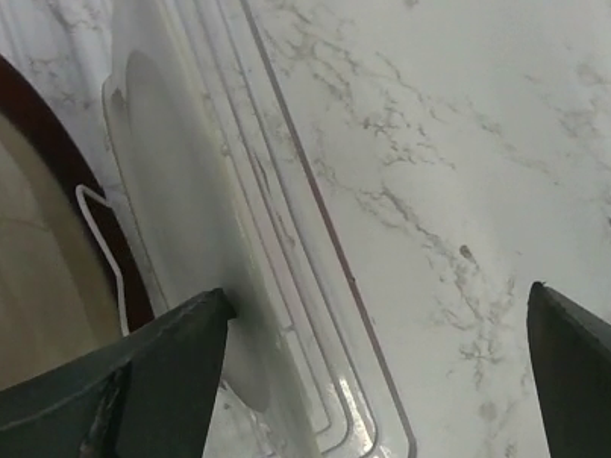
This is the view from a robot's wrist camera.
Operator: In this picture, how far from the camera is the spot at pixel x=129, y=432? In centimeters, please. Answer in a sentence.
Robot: Looking through the camera, the spot at pixel x=129, y=432 is about 9.7 centimeters away.
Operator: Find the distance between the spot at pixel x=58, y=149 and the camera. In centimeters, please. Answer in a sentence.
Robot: In camera coordinates, the spot at pixel x=58, y=149 has a depth of 29.6 centimeters.
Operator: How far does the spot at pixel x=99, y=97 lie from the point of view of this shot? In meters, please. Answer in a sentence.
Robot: From the lens, the spot at pixel x=99, y=97 is about 0.373 meters away.
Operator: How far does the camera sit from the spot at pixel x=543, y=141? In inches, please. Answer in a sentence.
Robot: The spot at pixel x=543, y=141 is at a depth of 16.9 inches.
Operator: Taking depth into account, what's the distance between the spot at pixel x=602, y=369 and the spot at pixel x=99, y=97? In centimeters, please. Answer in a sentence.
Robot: In the real scene, the spot at pixel x=602, y=369 and the spot at pixel x=99, y=97 are separated by 34.4 centimeters, point to point.
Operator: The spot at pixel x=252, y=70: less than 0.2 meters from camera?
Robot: no
